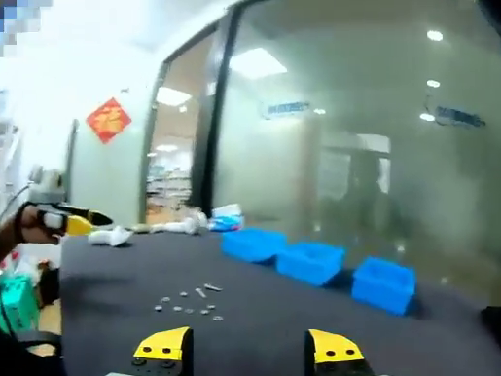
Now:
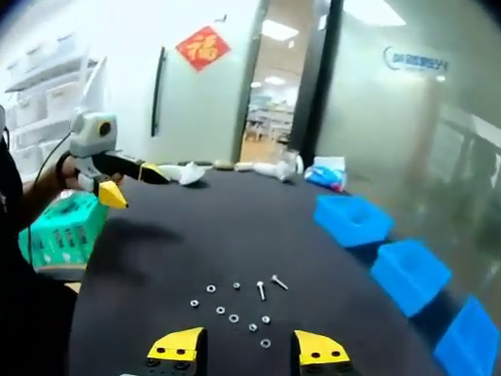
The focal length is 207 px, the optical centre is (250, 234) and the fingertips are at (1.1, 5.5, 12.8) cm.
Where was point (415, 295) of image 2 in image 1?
[319, 269]
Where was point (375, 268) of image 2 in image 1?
[280, 265]
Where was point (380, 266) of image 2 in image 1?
[283, 262]
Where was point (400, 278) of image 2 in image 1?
[302, 263]
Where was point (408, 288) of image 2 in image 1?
[311, 267]
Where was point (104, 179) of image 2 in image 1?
[71, 215]
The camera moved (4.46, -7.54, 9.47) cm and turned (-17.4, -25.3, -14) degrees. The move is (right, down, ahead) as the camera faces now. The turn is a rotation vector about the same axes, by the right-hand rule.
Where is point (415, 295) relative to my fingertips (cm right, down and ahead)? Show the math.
Same point in image 1: (319, 269)
Lens distortion: too large to triangulate
Depth by eye ≈ 21.2 cm
Right of the camera ≈ 23.3 cm
Down from the camera ≈ 8.6 cm
Offset = (right, down, depth) − fingertips = (23.3, 8.6, 21.2) − (1.1, 5.5, 12.8) = (22.2, 3.1, 8.4) cm
Between the fingers? no
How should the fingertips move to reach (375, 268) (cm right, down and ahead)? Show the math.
Same point in image 1: (280, 265)
Lens distortion: too large to triangulate
Depth by eye ≈ 28.8 cm
Right of the camera ≈ 20.3 cm
Down from the camera ≈ 5.5 cm
Offset = (right, down, depth) − fingertips = (20.3, 5.5, 28.8) − (1.1, 5.5, 12.8) = (19.2, 0.0, 16.0) cm
Between the fingers? no
